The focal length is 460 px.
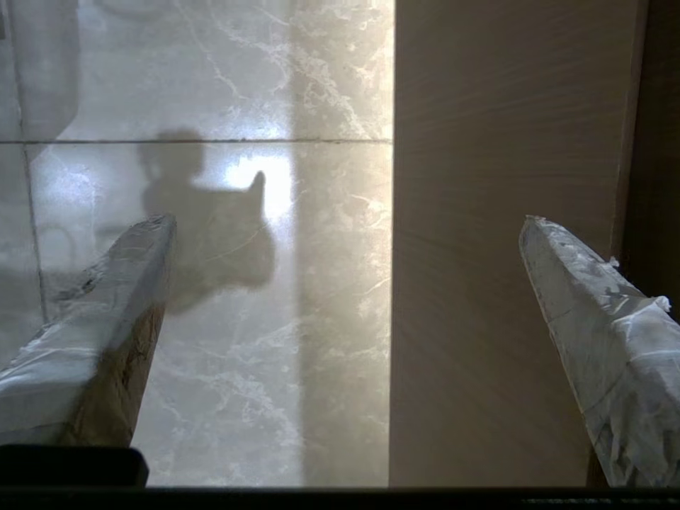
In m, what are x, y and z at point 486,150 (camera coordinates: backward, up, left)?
(-0.283, 0.063, -0.088)

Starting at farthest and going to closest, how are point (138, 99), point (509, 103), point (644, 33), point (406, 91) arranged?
point (138, 99), point (406, 91), point (509, 103), point (644, 33)

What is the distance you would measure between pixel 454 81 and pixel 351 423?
1.711 ft

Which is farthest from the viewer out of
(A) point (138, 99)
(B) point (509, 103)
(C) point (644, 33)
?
(A) point (138, 99)

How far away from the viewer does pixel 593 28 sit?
0.200 m

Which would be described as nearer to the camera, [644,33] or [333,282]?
[644,33]

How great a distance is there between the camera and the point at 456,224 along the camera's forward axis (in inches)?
12.83

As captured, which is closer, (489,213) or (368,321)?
(489,213)

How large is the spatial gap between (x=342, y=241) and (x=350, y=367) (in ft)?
0.606

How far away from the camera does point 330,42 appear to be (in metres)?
0.579

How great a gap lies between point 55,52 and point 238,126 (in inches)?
8.69

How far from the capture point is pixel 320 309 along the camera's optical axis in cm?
63.3

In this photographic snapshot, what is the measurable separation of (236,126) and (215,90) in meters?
0.049

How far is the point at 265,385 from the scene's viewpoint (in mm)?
635

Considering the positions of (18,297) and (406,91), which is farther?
(18,297)

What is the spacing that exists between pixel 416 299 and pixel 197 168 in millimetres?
329

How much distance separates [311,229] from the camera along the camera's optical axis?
61.2 cm

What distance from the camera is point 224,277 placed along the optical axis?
596mm

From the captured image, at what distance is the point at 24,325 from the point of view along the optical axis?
553mm

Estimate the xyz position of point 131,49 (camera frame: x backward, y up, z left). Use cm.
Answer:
(-52.6, 24.2, 24.6)

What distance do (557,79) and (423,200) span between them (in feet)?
0.524

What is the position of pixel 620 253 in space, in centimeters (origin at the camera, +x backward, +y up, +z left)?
(-20.1, 0.1, -11.9)

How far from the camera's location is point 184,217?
1.885 ft
